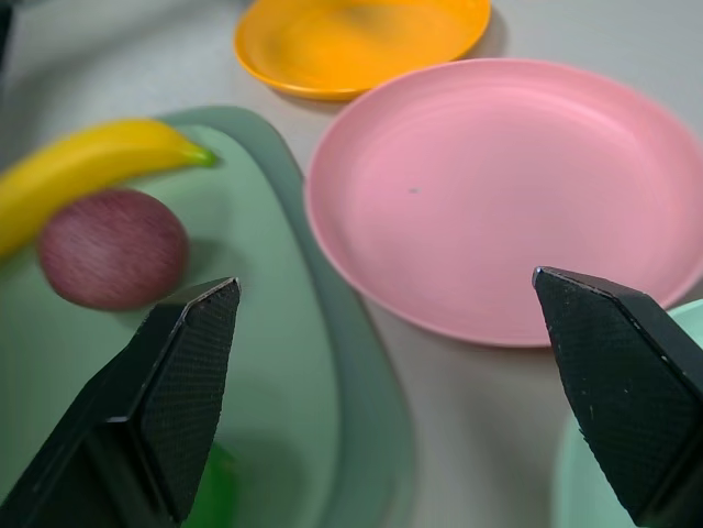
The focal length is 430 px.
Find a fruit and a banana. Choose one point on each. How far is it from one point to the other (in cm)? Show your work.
Fruit: pixel (113, 250), depth ≈ 18.1 cm
Banana: pixel (105, 154), depth ≈ 25.8 cm
Difference in the image plane ≈ 7.6 cm
Depth difference = 25.8 - 18.1 = 7.7 cm
Straight-line distance = sqrt(difference in the image plane^2 + depth difference^2) = sqrt(7.6^2 + 7.7^2) = 10.8 cm
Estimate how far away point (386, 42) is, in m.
0.340
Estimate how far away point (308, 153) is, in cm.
27.2
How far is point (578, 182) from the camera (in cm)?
22.6
